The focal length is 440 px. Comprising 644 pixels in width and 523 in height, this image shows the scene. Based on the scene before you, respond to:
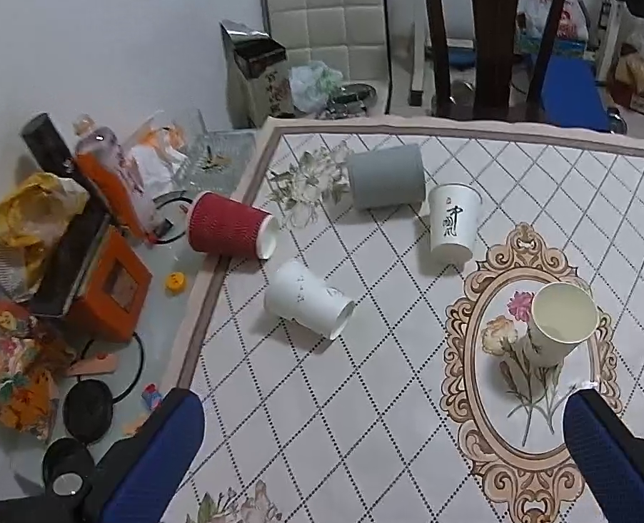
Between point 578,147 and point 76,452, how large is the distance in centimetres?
91.3

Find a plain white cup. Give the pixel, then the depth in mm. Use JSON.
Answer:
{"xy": [307, 299], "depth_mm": 496}

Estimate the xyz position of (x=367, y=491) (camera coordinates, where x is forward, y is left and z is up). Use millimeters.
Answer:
(411, -41, -241)

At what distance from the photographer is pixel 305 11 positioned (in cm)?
130.1

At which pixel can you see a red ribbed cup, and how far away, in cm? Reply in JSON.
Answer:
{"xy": [230, 224], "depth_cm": 57.6}

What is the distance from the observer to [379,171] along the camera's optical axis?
581 millimetres

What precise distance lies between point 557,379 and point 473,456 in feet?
0.442

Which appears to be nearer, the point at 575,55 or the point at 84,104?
the point at 84,104

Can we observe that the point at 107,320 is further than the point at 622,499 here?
Yes

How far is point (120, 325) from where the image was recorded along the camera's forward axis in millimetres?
555

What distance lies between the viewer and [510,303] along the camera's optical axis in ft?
1.667

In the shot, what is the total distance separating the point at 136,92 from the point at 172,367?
579mm

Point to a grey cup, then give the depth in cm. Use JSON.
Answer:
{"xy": [385, 176], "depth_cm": 58.0}

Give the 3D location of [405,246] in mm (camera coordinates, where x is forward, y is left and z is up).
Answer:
(589, -114, 20)

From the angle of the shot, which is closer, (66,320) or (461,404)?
(461,404)

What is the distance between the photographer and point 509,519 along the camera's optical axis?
361 mm

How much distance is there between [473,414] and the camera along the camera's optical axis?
17.23 inches

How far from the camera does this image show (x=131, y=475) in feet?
0.254

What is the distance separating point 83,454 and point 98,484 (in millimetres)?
528

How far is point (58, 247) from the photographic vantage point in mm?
537
